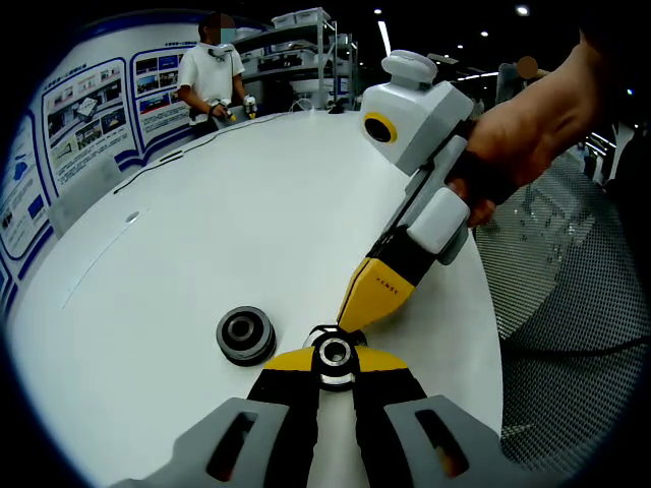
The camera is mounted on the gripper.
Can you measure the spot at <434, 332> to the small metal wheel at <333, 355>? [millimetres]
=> I get 83 mm.
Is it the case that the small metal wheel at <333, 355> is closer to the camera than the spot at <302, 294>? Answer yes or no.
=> Yes
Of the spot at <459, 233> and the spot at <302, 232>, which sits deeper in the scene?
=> The spot at <302, 232> is further away.
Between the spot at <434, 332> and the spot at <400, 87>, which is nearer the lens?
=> Looks like the spot at <400, 87>.
